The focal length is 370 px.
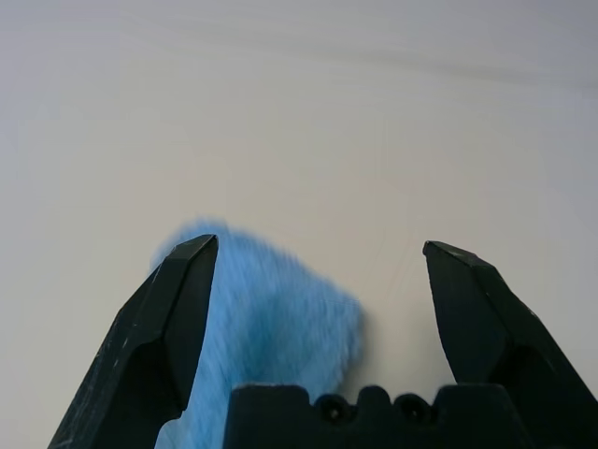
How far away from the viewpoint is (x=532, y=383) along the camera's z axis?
7.5 cm

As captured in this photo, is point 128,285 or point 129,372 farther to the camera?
point 128,285

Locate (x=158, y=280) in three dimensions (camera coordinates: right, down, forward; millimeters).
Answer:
(-33, 14, 89)

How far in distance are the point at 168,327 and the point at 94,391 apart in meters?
0.018

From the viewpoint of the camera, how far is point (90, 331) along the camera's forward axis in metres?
0.188

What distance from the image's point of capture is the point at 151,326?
76 millimetres

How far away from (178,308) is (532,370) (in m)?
0.077

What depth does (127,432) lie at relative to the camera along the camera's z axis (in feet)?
0.219

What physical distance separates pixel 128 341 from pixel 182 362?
18 millimetres

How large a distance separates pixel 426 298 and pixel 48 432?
195mm

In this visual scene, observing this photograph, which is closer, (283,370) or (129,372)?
(129,372)

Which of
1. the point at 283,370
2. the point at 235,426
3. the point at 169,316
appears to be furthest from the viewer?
the point at 283,370

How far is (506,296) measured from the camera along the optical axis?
87 millimetres

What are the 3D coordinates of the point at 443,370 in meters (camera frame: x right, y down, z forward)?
(0.073, 0.072, 0.179)

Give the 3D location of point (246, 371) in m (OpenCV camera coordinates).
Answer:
(-0.022, 0.067, 0.165)

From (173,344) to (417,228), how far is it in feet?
0.544

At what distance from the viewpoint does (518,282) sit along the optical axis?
7.80 inches

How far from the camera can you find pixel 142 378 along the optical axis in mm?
73

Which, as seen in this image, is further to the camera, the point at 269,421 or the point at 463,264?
the point at 463,264

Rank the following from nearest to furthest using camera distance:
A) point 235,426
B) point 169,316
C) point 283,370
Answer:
point 235,426 < point 169,316 < point 283,370

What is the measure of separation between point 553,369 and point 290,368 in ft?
0.379

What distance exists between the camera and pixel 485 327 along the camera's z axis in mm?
86

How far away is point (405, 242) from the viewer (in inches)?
8.21
